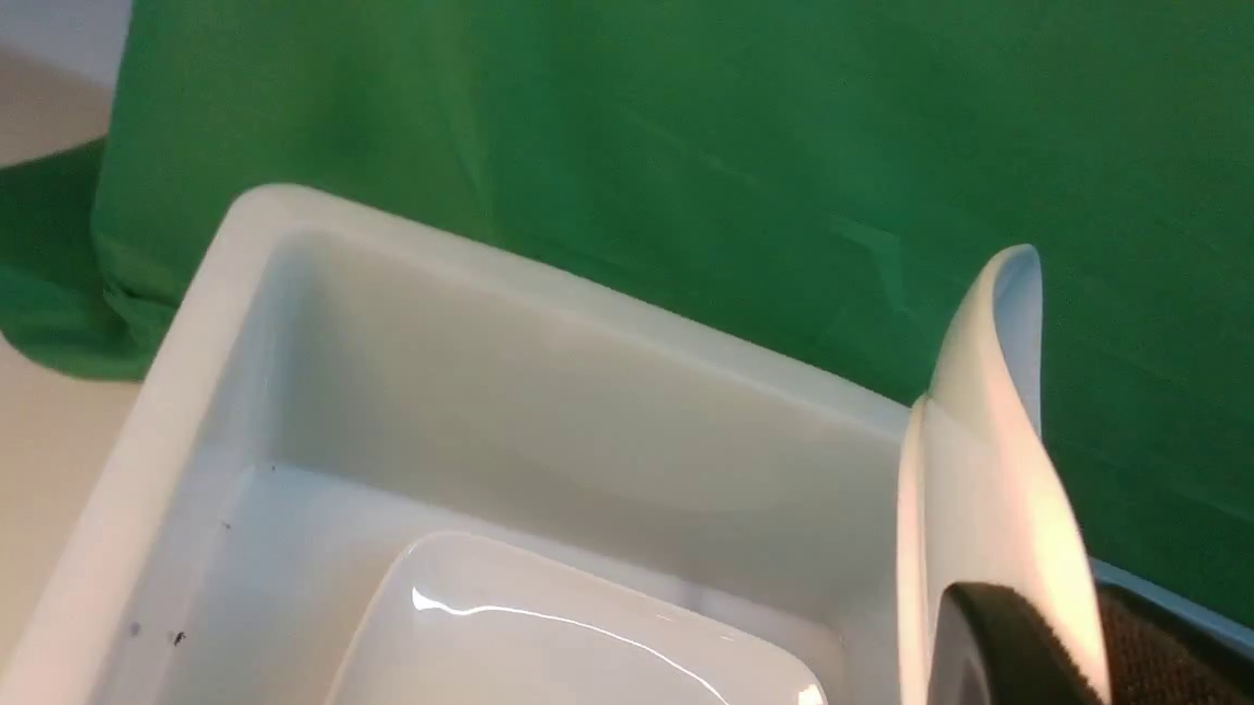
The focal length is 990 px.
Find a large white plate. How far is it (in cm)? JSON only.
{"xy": [531, 677], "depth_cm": 44.6}
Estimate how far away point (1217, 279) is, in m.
0.419
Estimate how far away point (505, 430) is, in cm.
46.6
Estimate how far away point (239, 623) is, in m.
0.422
